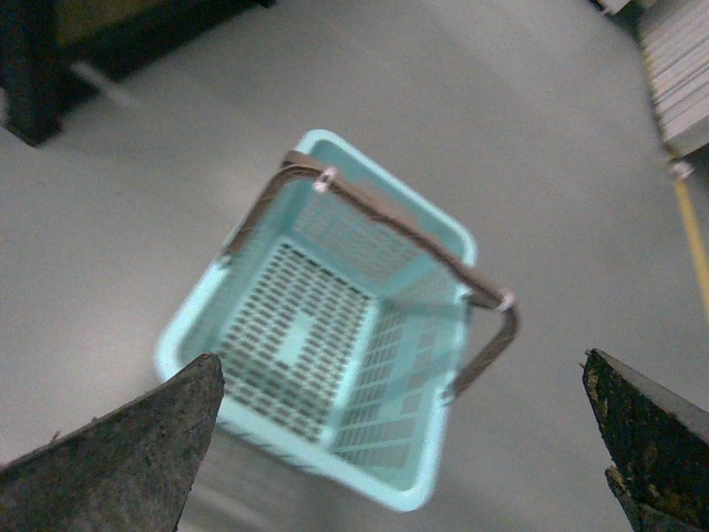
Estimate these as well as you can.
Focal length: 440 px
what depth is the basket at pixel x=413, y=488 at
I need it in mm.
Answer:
403 mm
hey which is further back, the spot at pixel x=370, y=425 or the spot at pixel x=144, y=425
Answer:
the spot at pixel x=370, y=425
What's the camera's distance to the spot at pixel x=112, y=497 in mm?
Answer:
63 mm
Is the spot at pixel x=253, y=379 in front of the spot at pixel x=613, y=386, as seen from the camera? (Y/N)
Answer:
N
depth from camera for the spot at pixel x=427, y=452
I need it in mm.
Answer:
432 mm
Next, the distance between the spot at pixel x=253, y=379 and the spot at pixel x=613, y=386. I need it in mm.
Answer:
554 mm
